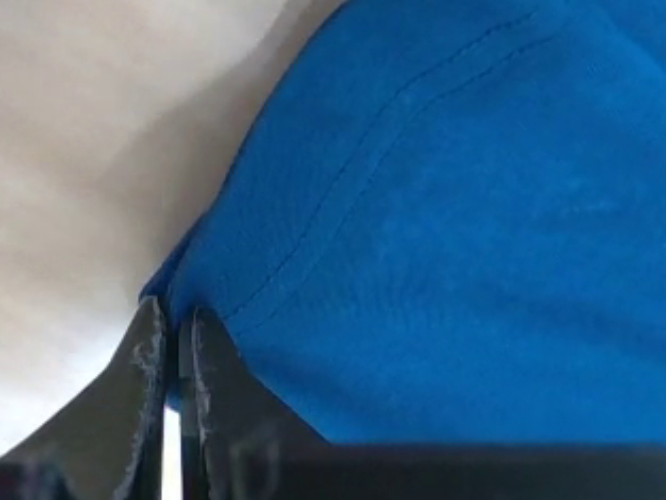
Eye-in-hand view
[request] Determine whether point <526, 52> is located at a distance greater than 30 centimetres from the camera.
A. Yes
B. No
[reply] B
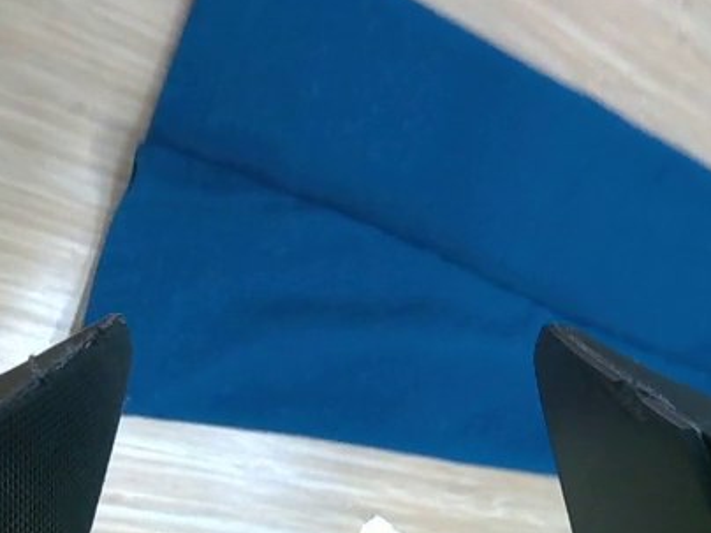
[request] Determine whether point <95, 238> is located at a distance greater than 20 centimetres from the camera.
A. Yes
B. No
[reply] A
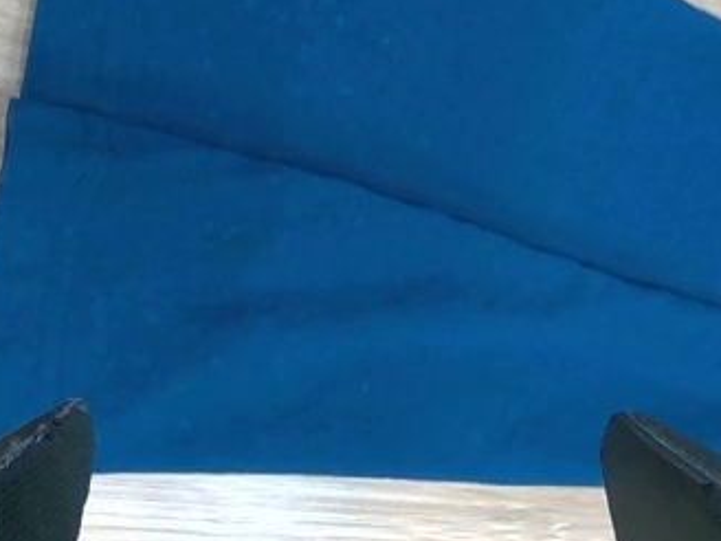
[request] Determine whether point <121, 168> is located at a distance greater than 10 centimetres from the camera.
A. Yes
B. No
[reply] A
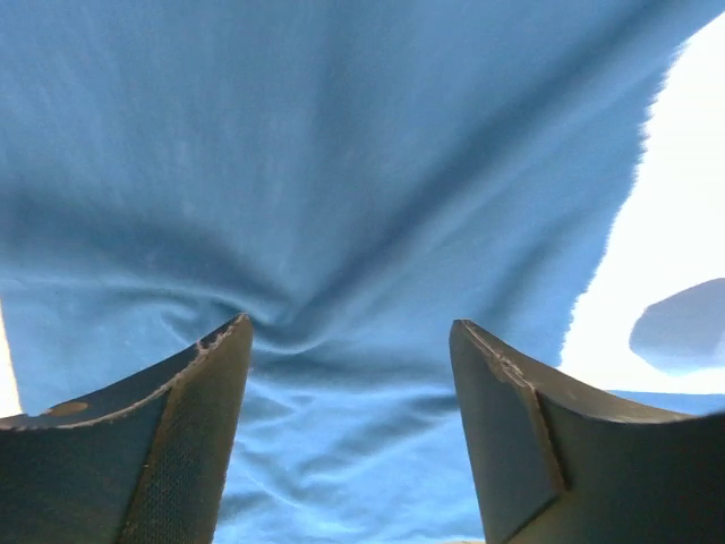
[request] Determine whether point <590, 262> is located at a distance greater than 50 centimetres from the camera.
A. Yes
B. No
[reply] B
